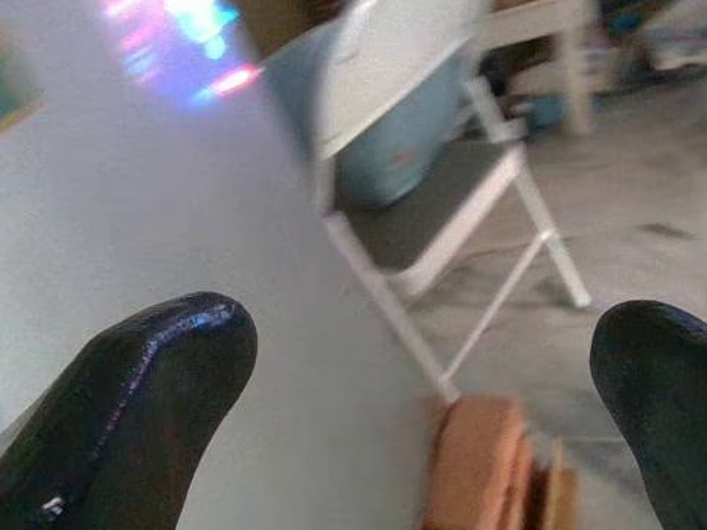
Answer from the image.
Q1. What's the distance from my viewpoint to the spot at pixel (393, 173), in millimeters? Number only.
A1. 907

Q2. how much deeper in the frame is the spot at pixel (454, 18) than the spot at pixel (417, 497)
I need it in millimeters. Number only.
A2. 126

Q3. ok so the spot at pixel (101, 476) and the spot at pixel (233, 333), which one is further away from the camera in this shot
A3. spot at pixel (233, 333)

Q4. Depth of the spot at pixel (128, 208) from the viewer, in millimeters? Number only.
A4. 392

